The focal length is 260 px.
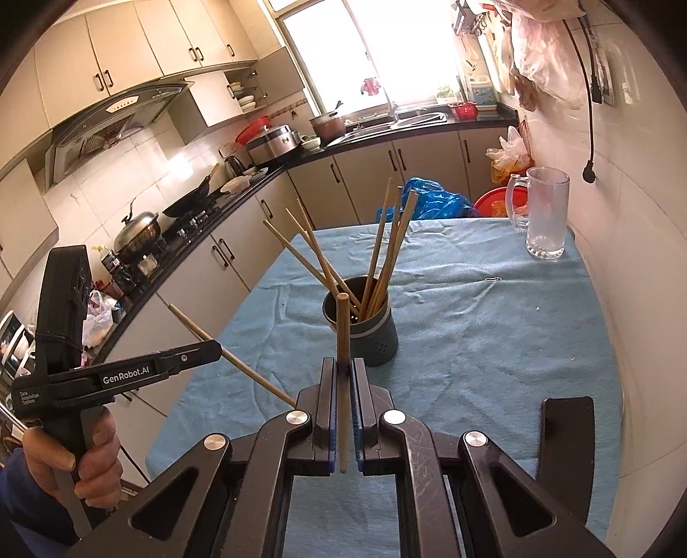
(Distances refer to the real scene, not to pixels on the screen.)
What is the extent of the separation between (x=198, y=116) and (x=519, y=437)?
76.61 inches

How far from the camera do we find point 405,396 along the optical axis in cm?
30.6

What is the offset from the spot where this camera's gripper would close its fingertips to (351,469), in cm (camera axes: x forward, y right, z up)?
(12.7, 1.3, -16.3)

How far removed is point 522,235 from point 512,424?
377 mm

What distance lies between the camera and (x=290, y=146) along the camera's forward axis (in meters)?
1.527

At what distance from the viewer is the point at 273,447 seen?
0.063 m

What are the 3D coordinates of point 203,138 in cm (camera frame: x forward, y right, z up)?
(151.1, -100.7, 117.6)

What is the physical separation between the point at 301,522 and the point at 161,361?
242 millimetres

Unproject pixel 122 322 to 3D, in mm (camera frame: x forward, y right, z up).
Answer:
(751, -825, -97)

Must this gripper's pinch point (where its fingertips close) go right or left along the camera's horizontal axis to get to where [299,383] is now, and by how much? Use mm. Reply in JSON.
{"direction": "left", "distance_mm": 60}

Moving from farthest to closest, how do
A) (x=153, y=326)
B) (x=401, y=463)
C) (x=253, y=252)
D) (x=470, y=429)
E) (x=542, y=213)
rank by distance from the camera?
(x=253, y=252)
(x=153, y=326)
(x=542, y=213)
(x=470, y=429)
(x=401, y=463)

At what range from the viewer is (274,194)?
1.492 m

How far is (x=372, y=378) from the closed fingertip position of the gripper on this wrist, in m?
0.230

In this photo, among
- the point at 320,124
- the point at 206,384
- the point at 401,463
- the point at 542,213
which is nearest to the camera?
the point at 401,463

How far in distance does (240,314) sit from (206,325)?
2.272 ft

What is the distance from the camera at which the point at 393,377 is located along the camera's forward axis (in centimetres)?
33.2

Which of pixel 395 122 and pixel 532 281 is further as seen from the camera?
pixel 395 122

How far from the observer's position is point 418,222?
576mm

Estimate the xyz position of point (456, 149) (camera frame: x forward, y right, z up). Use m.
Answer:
(1.122, 0.613, 0.767)

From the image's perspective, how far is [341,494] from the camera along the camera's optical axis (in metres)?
0.237

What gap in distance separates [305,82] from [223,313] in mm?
1797

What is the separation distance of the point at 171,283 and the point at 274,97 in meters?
1.705

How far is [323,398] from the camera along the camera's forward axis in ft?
0.296

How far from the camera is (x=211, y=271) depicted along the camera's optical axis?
3.724ft

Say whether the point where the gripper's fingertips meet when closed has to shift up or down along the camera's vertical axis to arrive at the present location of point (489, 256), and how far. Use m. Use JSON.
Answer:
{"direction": "up", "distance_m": 0.110}

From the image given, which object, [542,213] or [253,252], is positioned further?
[253,252]

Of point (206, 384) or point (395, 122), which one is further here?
point (395, 122)
